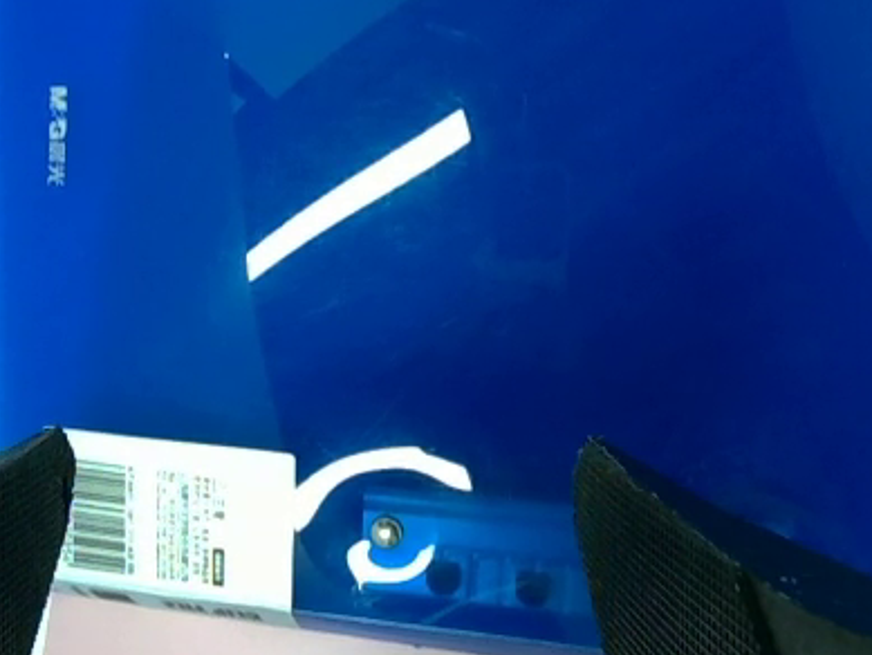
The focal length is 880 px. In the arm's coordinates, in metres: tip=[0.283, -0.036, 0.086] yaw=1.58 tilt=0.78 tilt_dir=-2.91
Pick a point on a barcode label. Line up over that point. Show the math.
Barcode label: at (97, 546)
Spot straight below the gripper: (389, 381)
Offset right in the image ≈ -0.076 m
Offset up in the image ≈ -0.047 m
Image right, in the arm's axes = (cos(yaw), sin(yaw)) = (cos(1.58), sin(1.58)) = (-0.009, 1.000)
Image up, in the arm's axes = (-sin(yaw), cos(yaw)) = (-1.000, -0.009)
Move = offset right * image right + offset up * image up = -0.076 * (-0.009, 1.000) + (-0.047) * (-1.000, -0.009) = (0.048, -0.076) m
New position = tip + move = (0.283, -0.036) + (0.048, -0.076) = (0.331, -0.112) m
Length of the move = sqrt(0.048^2 + (-0.076)^2) = 0.090 m
Lined up already (within 0.02 m)? 0.090 >= 0.02, so no
